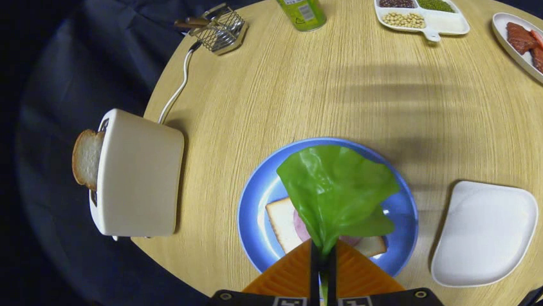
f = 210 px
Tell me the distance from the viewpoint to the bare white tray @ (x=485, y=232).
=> about 12.6 centimeters
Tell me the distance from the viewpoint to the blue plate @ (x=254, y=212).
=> about 26.4 centimeters
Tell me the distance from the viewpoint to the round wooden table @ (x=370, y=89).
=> about 24.2 centimeters
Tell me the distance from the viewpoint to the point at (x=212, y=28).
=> about 33.7 centimeters
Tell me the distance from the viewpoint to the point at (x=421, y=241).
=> about 17.0 centimeters
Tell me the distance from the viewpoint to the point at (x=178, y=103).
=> about 46.8 centimeters
